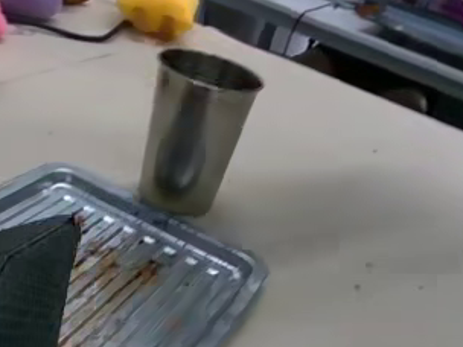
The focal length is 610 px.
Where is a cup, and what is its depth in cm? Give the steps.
Pixel: (206, 93)
Edge pixels: (152, 117), (234, 150)
Span in the image = sqrt((234 - 152)**2 + (150 - 117)**2) = 88 px
Physical span ~ 5.1 cm
Distance = focal length * physical span / span in the image = 610 * 5.1 / 88 = 35.4 cm
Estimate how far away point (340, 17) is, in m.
1.37
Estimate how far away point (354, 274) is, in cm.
36.7
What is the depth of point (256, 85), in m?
0.36
